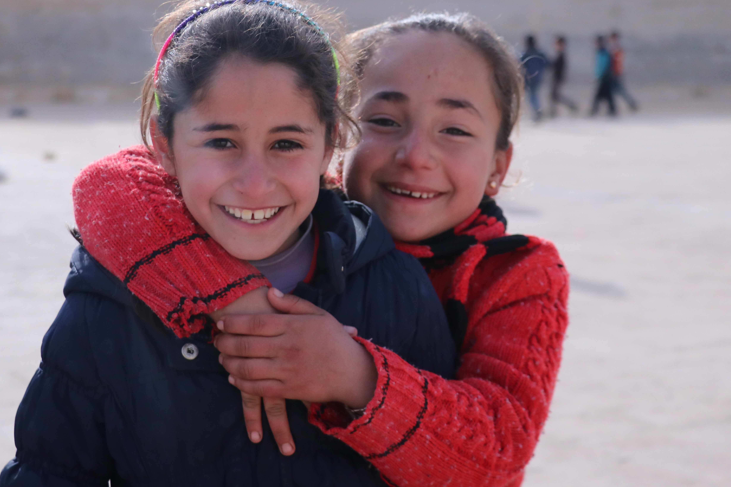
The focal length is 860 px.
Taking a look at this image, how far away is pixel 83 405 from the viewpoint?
4.58ft

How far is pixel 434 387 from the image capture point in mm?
1443

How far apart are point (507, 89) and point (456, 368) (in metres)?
0.71

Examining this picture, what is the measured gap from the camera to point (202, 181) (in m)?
1.42

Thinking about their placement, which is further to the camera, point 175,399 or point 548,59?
point 548,59

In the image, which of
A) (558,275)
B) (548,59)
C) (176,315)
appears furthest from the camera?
(548,59)

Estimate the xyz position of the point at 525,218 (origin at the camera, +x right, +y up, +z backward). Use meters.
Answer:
(1.27, 0.20, -6.83)

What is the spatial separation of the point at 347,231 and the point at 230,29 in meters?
0.40

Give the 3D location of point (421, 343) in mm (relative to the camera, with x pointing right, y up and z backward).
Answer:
(103, -183, -1576)

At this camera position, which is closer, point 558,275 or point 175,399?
point 175,399

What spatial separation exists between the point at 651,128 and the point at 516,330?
15.3 metres

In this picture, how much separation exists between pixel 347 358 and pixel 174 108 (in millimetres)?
519

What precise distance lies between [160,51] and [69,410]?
0.66 m

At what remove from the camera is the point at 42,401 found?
1400 mm

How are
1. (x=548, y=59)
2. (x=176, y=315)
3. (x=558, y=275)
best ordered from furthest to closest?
(x=548, y=59), (x=558, y=275), (x=176, y=315)

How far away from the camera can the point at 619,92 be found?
19.7 m

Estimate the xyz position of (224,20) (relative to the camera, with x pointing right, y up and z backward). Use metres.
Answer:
(-0.23, 0.37, -1.43)

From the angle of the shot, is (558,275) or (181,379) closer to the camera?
(181,379)

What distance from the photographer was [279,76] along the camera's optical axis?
1.42 m

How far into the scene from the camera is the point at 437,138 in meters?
1.87

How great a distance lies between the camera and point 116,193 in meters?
1.52

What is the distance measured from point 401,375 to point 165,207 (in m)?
0.49

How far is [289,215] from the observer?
147cm
